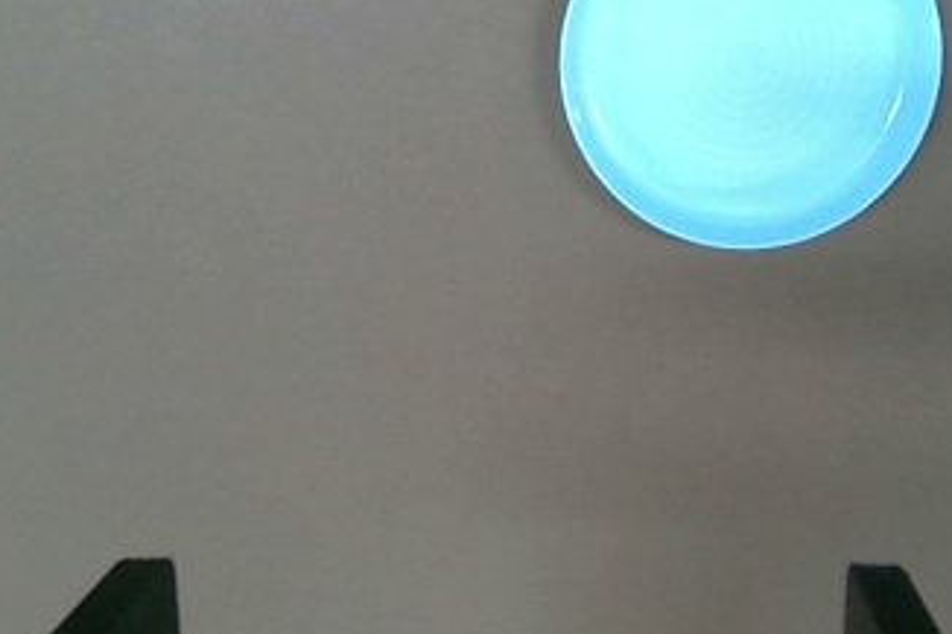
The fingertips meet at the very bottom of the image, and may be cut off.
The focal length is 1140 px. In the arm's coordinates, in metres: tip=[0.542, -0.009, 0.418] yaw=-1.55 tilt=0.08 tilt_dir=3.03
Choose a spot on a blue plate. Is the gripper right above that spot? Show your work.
Blue plate: pixel (751, 42)
Where the gripper would land: (570, 184)
Error right in the image: about 0.091 m
Error up in the image: about 0.071 m
Image right, in the arm's axes = (cos(yaw), sin(yaw)) = (cos(-1.55), sin(-1.55)) = (0.021, -1.000)
Image up, in the arm's axes = (-sin(yaw), cos(yaw)) = (1.000, 0.021)
Move = error right * image right + error up * image up = 0.091 * (0.021, -1.000) + 0.071 * (1.000, 0.021) = (0.073, -0.090) m
New position = tip + move = (0.542, -0.009) + (0.073, -0.090) = (0.615, -0.099) m
Distance to move = sqrt(0.073^2 + (-0.090)^2) = 0.116 m
Lined up (within 0.02 m)? 0.116 >= 0.02, so no
